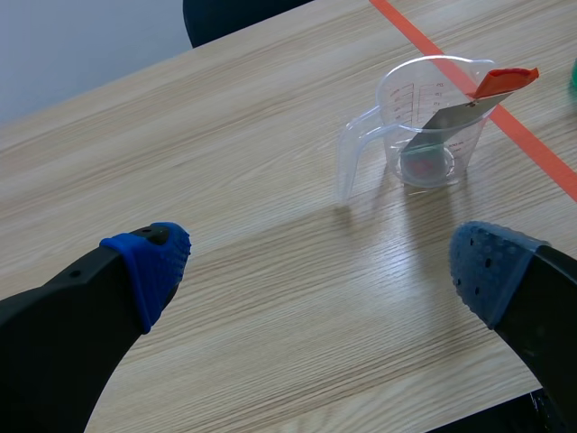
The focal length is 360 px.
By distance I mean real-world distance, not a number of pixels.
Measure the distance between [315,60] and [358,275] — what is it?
1.047 feet

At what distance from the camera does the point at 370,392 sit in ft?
0.831

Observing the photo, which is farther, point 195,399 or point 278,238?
point 278,238

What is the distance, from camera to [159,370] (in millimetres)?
298

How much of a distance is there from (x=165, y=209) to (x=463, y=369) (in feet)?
1.055

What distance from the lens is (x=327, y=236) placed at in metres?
0.329

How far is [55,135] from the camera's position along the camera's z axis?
1.715 feet

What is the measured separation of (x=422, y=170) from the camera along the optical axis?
1.031ft

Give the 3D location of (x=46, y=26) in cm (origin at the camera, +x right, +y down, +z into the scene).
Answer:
(-43.0, -34.8, 61.7)

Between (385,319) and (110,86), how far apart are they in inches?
21.72

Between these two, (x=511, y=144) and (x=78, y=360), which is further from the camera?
(x=511, y=144)

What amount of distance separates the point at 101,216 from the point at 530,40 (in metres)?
0.540

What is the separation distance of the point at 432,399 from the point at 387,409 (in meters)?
0.032

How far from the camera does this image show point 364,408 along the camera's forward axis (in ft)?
0.817

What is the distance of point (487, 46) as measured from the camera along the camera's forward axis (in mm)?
418

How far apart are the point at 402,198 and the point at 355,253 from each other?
0.236 ft

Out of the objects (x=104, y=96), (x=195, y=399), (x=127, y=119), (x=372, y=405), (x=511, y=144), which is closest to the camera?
(x=372, y=405)

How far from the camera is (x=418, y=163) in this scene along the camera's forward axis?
1.011 ft

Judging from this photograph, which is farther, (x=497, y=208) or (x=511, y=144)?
(x=511, y=144)

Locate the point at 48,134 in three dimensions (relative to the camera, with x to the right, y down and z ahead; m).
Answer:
(-0.366, -0.135, 0.528)

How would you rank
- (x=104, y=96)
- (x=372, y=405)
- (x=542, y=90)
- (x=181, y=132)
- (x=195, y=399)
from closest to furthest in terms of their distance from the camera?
1. (x=372, y=405)
2. (x=195, y=399)
3. (x=542, y=90)
4. (x=181, y=132)
5. (x=104, y=96)

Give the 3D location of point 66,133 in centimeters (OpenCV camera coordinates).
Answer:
(-33.3, -13.5, 52.0)

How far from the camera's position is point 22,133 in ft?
1.791
